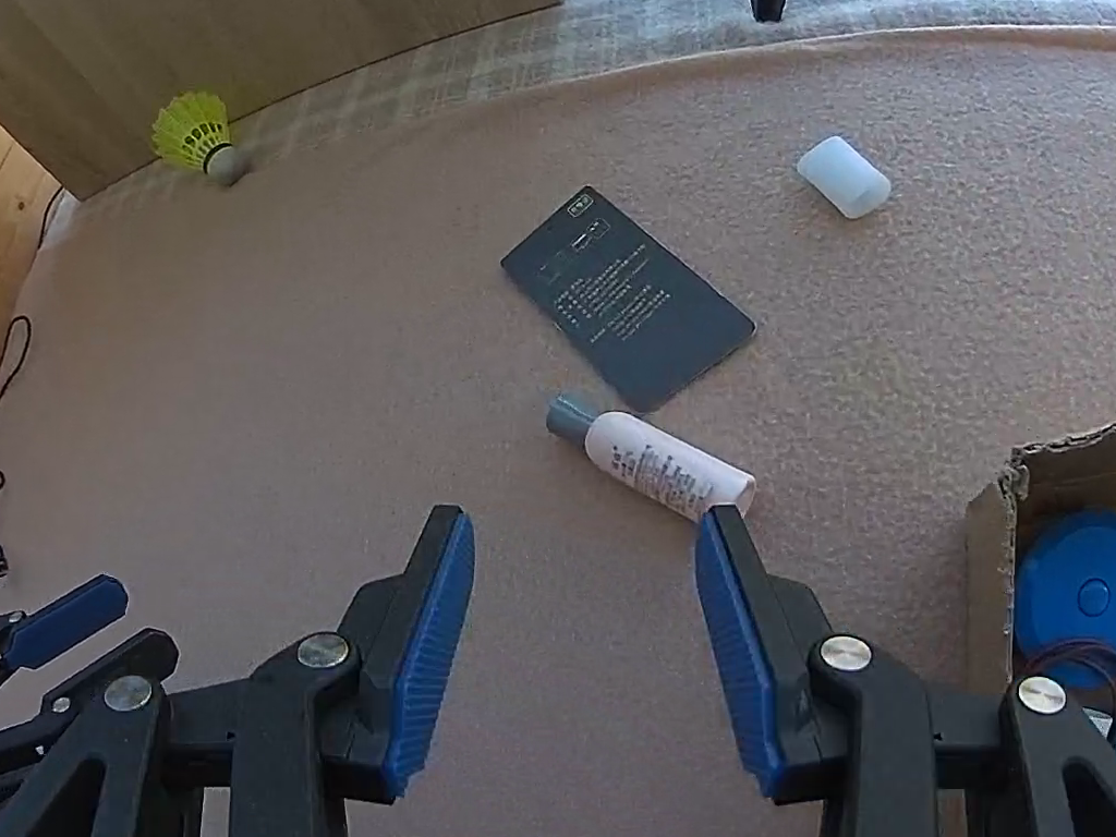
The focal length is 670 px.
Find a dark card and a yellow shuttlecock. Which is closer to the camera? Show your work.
Dark card: at (629, 315), depth ~ 24.2 cm
Yellow shuttlecock: at (198, 135), depth ~ 38.4 cm
Compare the depths: 24.2 < 38.4
Answer: dark card
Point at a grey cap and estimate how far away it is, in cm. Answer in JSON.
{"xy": [572, 417], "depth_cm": 22.0}
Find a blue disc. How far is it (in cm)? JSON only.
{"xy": [1087, 593], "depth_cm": 13.1}
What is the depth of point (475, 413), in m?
0.252
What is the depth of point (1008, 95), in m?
0.213
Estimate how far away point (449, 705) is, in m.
0.212
